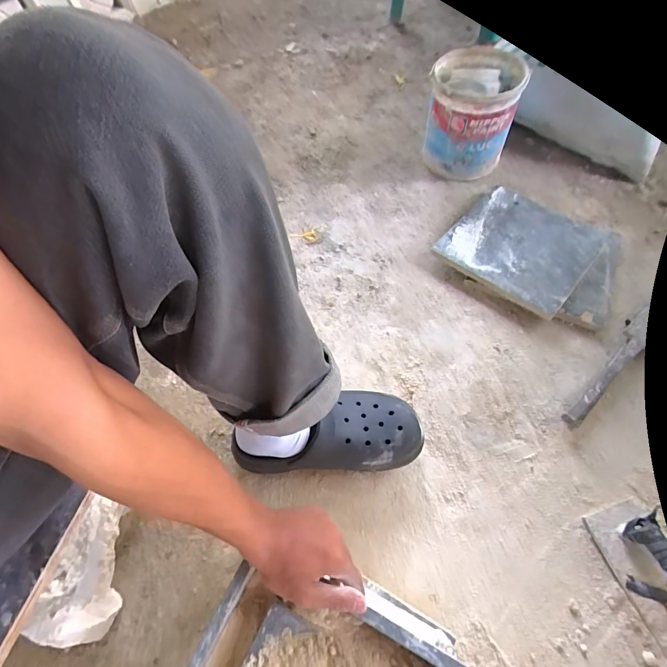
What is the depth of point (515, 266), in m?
0.734
